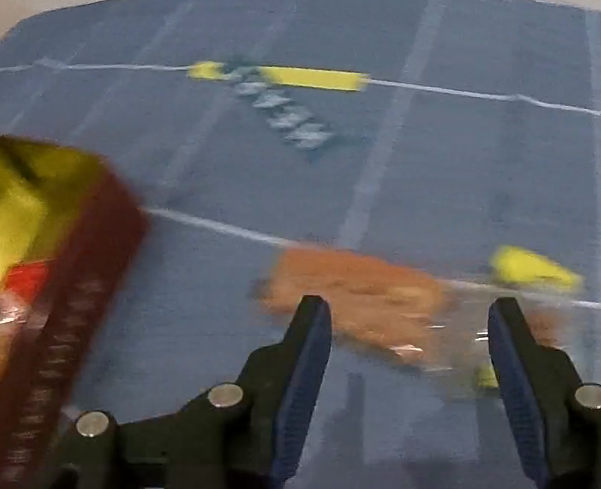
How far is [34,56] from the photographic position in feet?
1.537

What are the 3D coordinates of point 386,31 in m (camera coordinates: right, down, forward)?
(0.059, -0.155, 0.308)

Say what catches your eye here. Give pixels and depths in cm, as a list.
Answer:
- orange snack pack [362,297]: 18.7 cm
- small yellow-wrapped snack [531,267]: 18.1 cm

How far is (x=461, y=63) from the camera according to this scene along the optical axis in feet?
0.888

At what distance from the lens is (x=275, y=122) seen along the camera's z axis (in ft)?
0.932

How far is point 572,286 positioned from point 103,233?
22.7 cm

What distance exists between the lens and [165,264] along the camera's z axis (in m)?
0.247

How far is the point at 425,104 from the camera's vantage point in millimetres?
261

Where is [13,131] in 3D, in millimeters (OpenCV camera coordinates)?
(-288, -95, 380)

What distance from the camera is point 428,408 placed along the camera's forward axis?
173 millimetres

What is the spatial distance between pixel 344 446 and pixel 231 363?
0.063 metres

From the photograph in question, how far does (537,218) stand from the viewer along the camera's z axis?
20.2cm

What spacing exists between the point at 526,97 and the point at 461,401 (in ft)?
0.602

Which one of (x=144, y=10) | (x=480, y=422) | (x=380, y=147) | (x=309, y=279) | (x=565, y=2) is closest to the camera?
(x=480, y=422)

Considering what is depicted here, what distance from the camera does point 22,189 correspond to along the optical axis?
12.65 inches

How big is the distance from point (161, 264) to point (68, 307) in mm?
60

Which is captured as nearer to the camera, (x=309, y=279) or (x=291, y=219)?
(x=309, y=279)
